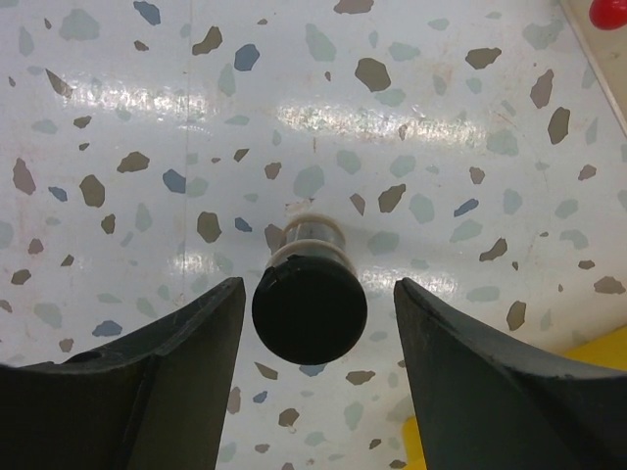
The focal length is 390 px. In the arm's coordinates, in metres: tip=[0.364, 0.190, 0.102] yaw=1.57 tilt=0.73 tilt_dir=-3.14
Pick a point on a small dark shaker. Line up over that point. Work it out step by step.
Small dark shaker: at (310, 305)
Spot straight below the gripper: (317, 287)
Error right in the image ≈ -0.002 m
Error up in the image ≈ -0.002 m
Image right, in the arm's axes = (cos(yaw), sin(yaw)) = (cos(1.57), sin(1.57)) = (0.001, 1.000)
Image up, in the arm's axes = (-sin(yaw), cos(yaw)) = (-1.000, 0.001)
Move = error right × image right + error up × image up = -0.002 × (0.001, 1.000) + (-0.002) × (-1.000, 0.001) = (0.002, -0.002) m
New position = tip + move = (0.364, 0.190) + (0.002, -0.002) = (0.366, 0.188) m
Distance to move = √(0.002² + (-0.002)²) = 0.003 m
Lined up before the move (within 0.02 m)? 0.003 < 0.02, so yes
